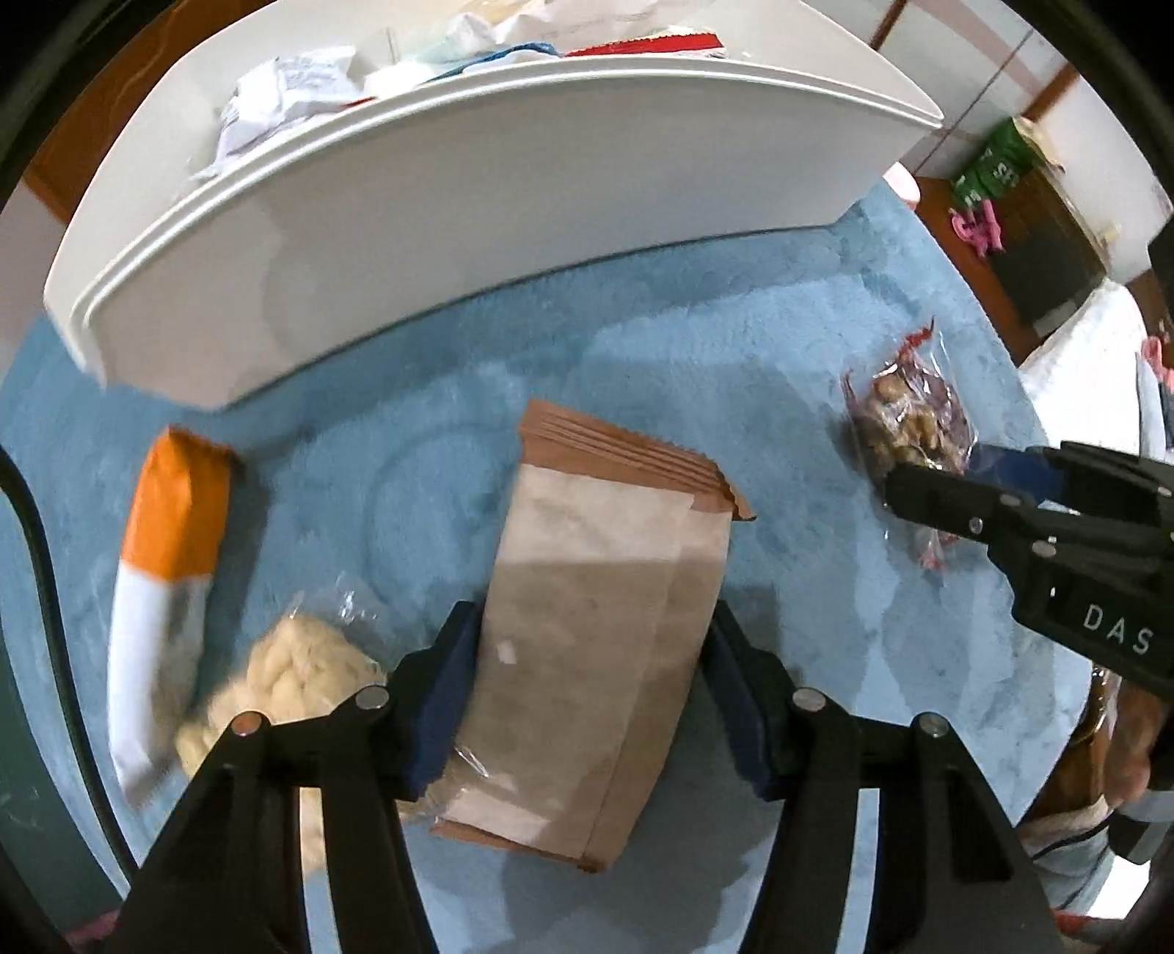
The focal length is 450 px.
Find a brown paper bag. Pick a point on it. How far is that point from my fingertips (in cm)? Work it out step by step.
Where the fingertips would meet: at (583, 615), depth ≈ 13.1 cm
Brown paper bag: at (610, 624), depth ≈ 9.6 cm
Forward = object depth - fingertip depth = 9.6 - 13.1 = -3.5 cm
Right of the fingertips ≈ 0.6 cm
Down from the fingertips ≈ -0.7 cm
Distance = √(forward² + right² + down²) = √((-3.5)² + 0.6² + (-0.7)²) = 3.6 cm
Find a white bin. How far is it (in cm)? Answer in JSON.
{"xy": [470, 191], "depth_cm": 8.3}
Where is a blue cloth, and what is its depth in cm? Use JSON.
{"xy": [808, 353], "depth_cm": 13.7}
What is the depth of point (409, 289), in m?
0.112
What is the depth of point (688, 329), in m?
0.133
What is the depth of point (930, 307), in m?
0.149
